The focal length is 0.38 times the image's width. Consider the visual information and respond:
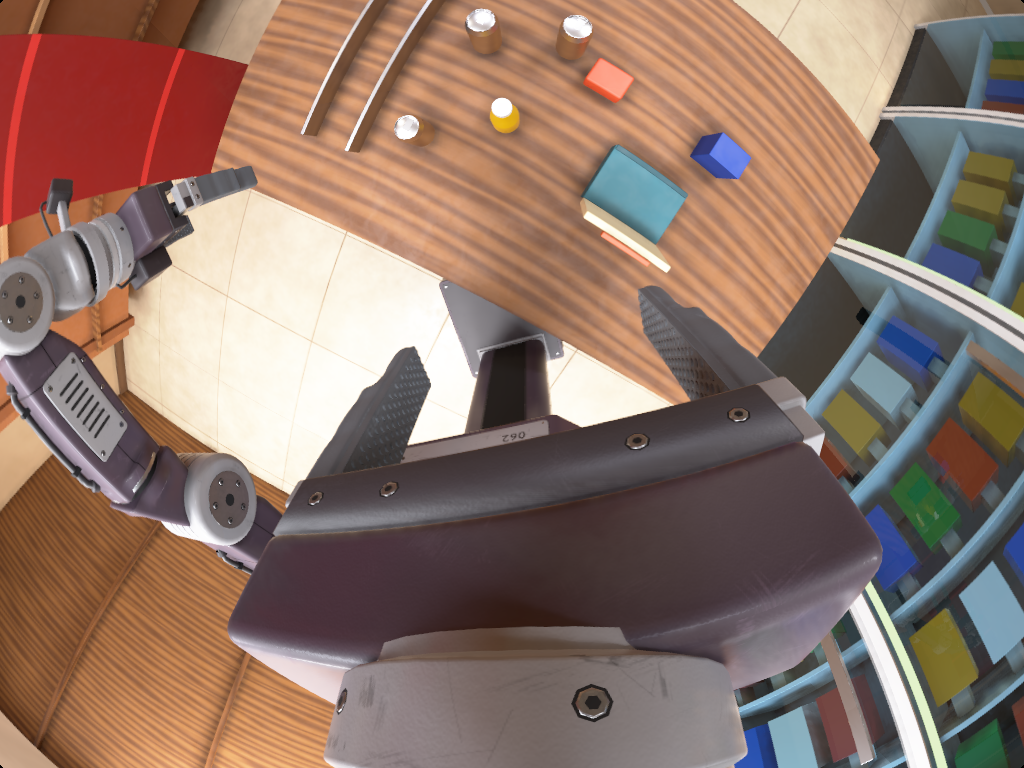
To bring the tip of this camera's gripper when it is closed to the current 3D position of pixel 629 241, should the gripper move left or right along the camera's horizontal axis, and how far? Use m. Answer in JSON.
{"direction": "right", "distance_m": 0.191}

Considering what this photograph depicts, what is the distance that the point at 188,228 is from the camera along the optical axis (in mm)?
318

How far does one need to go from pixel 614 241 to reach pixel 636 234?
0.118 meters

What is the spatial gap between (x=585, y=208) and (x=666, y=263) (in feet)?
0.563

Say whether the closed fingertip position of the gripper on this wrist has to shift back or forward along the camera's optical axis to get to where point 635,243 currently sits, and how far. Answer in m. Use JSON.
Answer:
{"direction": "forward", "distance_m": 0.418}

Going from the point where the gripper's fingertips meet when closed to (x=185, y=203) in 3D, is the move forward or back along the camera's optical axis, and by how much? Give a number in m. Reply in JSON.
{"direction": "forward", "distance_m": 0.025}

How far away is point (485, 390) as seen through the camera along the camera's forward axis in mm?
1234

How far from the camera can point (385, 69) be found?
0.540m

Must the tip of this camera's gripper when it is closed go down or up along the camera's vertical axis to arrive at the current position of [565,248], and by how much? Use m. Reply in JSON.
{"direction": "up", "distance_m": 0.266}

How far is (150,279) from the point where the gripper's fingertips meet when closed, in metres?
0.340

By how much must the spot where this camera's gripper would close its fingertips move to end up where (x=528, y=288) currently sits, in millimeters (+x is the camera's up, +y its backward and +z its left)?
(187, -640, -28)

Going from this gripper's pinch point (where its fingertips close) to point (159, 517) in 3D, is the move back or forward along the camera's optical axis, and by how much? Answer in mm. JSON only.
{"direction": "forward", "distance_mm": 21}

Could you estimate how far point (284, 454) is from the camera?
220.6cm

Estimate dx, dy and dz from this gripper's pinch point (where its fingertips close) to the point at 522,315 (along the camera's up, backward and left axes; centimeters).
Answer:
(13.2, -67.2, -1.5)

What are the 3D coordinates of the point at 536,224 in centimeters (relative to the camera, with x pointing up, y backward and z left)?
(33.2, -75.4, -5.1)

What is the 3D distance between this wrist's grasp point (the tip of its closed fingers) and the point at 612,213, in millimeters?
629

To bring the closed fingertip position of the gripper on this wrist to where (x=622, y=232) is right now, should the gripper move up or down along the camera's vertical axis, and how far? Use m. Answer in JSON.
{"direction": "up", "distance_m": 0.235}

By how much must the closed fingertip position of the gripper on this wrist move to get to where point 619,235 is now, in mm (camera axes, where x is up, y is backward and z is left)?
(228, -414, -173)

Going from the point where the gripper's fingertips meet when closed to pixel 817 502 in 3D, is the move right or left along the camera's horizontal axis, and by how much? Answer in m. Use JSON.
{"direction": "right", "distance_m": 0.036}

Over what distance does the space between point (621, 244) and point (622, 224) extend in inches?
4.36
